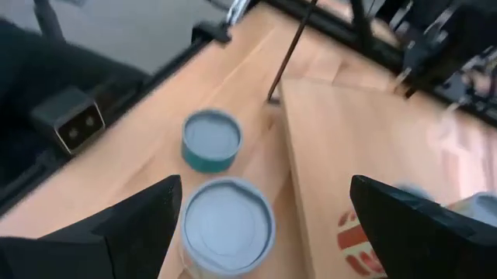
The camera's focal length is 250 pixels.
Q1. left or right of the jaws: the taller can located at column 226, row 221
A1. left

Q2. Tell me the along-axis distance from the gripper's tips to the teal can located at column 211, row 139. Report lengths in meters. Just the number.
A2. 0.150

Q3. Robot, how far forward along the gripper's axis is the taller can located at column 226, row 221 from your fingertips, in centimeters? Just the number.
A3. 4.5

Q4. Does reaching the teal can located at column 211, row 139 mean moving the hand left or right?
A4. left

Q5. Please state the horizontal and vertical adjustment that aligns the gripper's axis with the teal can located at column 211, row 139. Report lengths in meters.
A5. left by 0.047, down by 0.035

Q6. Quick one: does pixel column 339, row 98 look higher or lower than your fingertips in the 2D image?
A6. higher

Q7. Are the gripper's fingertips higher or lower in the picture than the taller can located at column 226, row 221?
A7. higher

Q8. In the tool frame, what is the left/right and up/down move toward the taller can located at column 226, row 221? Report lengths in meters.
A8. left by 0.024, down by 0.056

